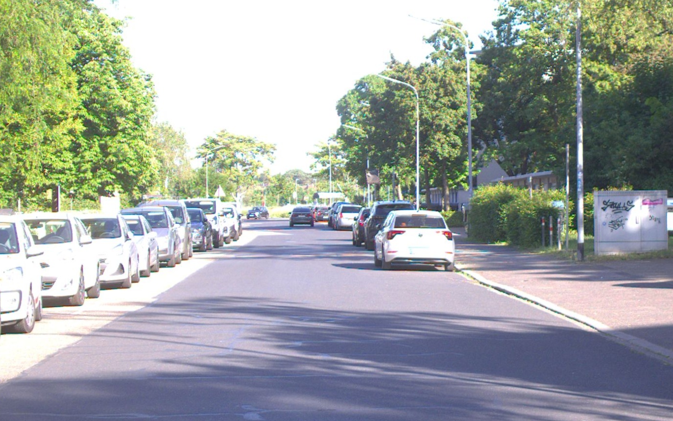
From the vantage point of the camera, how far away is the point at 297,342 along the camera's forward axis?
1833 cm

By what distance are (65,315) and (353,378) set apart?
10.1 metres

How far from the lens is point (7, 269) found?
60.6ft

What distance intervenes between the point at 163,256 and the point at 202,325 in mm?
16851

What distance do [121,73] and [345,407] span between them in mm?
56428

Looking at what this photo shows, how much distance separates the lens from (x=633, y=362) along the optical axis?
638 inches

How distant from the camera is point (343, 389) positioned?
45.0ft

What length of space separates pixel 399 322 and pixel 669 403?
8.64 m

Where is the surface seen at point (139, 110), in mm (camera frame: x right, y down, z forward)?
(-8225, -4164, 70035)

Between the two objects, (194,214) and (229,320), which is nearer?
(229,320)

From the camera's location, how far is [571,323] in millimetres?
21468

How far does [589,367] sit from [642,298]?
35.9ft

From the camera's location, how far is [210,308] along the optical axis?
81.3 feet

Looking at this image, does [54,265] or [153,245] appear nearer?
[54,265]

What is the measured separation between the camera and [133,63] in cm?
6991

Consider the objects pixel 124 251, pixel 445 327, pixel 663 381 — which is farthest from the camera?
pixel 124 251

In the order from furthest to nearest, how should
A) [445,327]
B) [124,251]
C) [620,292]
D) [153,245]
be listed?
1. [153,245]
2. [124,251]
3. [620,292]
4. [445,327]

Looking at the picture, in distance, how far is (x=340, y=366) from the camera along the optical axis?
15633mm

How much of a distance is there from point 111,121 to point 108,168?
6.38 feet

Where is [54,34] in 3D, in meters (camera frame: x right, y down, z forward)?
(-6.51, -4.03, 38.80)

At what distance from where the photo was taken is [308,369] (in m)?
15.4

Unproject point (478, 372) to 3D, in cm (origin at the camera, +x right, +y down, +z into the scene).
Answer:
(130, 146, 1528)
